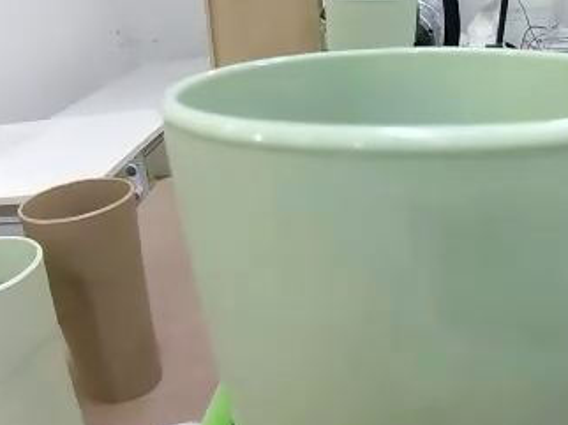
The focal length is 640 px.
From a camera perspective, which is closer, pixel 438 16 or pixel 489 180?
pixel 489 180

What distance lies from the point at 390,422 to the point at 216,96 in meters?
0.059

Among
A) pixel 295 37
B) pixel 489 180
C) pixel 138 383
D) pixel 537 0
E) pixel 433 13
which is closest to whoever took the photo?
pixel 489 180

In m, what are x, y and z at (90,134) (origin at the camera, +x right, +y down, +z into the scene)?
(-0.434, -0.167, 1.380)

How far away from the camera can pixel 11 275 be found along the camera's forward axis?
398 millimetres

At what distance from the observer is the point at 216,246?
0.077 meters

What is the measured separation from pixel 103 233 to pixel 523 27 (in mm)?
2789

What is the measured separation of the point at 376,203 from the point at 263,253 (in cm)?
1.5

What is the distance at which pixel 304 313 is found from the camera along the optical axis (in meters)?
0.071

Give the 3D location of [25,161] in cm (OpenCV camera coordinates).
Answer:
(-53.3, -9.7, 124.0)

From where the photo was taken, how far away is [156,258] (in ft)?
2.414

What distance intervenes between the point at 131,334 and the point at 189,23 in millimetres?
3240

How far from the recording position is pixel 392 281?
0.214 feet

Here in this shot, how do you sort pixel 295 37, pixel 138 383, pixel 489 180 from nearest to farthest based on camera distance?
pixel 489 180, pixel 138 383, pixel 295 37

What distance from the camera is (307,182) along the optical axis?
2.51 inches

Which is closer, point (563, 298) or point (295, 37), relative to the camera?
point (563, 298)

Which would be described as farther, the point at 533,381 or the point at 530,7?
the point at 530,7

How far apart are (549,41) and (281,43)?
1.274 m

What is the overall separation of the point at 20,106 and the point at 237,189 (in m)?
2.408

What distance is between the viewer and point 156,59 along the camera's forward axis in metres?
3.536

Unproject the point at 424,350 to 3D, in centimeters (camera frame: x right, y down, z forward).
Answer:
(1.5, 1.5, 6.8)

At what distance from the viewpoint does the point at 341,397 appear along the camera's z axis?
75 mm

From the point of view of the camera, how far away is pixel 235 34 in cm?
223.4
